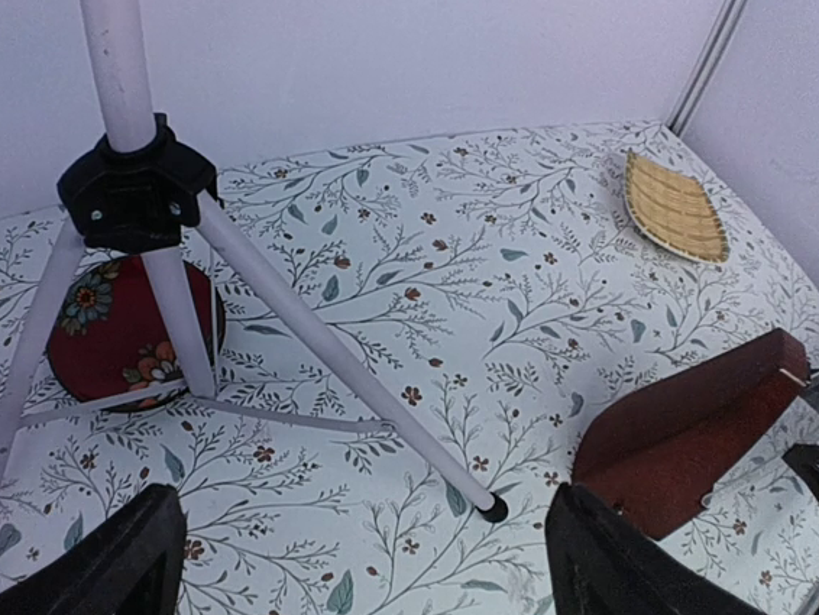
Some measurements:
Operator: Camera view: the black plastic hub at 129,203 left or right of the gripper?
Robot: Aligning the TCP with the black plastic hub at 129,203 requires a shift to the left.
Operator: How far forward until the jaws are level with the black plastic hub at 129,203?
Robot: The remaining forward travel before the fingers are even with the black plastic hub at 129,203 is 9.7 centimetres.
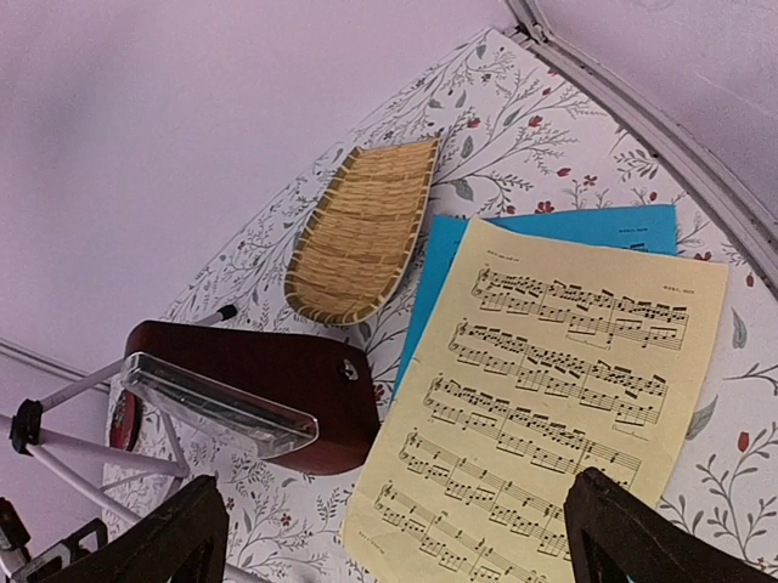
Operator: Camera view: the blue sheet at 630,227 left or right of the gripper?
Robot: Aligning the TCP with the blue sheet at 630,227 requires a shift to the right.
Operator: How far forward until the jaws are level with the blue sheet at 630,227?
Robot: The remaining forward travel before the fingers are even with the blue sheet at 630,227 is 19.3 centimetres.
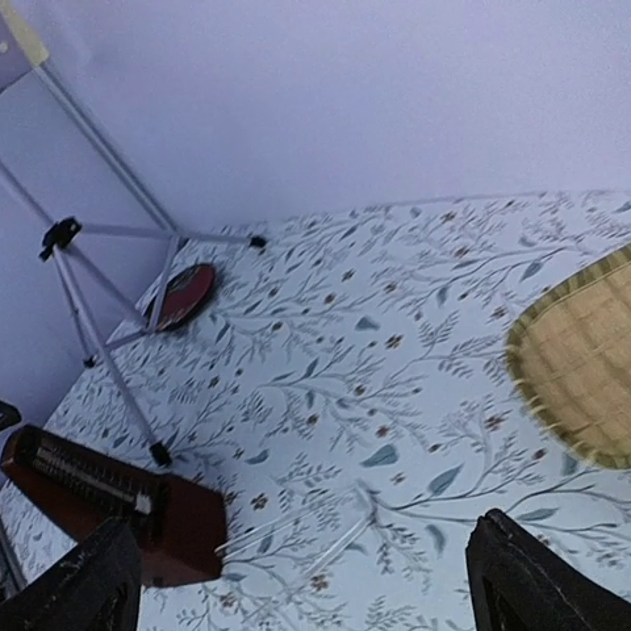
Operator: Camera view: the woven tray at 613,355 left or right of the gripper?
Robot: Aligning the TCP with the woven tray at 613,355 requires a shift to the right.
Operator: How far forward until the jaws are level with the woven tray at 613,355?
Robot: The remaining forward travel before the fingers are even with the woven tray at 613,355 is 17.9 centimetres.
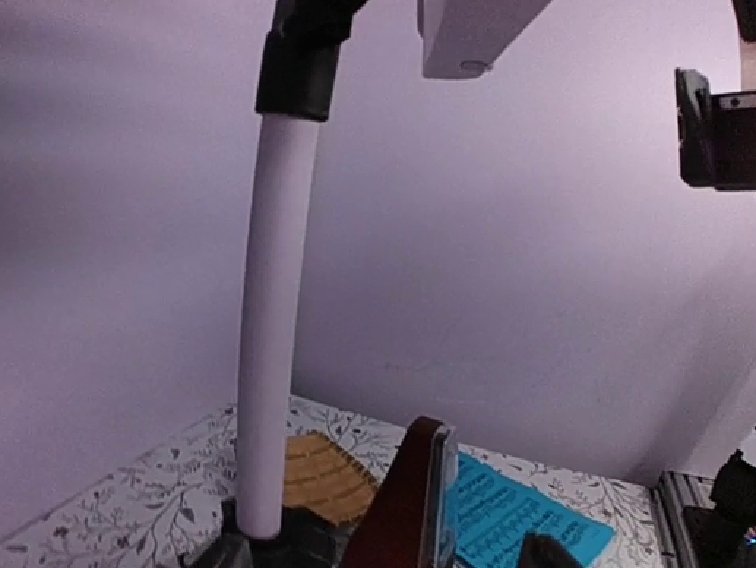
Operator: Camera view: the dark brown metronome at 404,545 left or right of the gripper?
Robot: Aligning the TCP with the dark brown metronome at 404,545 requires a shift to the right.
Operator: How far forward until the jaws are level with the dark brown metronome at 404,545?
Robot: The remaining forward travel before the fingers are even with the dark brown metronome at 404,545 is 22.1 centimetres.
